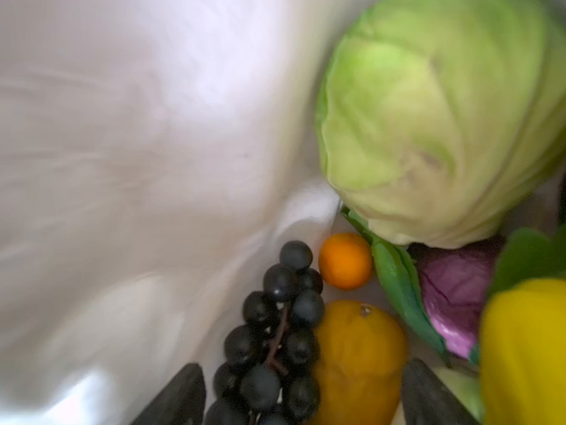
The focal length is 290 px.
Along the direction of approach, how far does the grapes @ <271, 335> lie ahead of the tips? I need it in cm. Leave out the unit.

4.5

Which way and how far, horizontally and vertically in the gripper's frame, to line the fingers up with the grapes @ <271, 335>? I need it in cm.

1.5 left, 3.4 down

